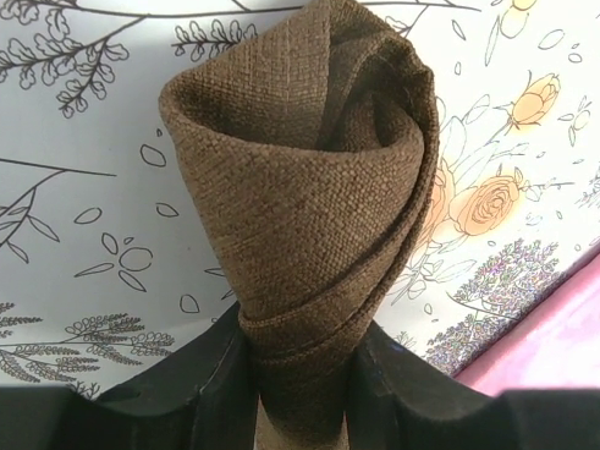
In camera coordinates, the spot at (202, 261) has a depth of 5.3 inches.
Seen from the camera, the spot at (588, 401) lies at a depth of 1.3 inches.
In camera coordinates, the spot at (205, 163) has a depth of 3.4 inches.
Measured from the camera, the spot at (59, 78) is 3.7 inches away.
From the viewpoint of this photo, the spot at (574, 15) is 5.6 inches away.
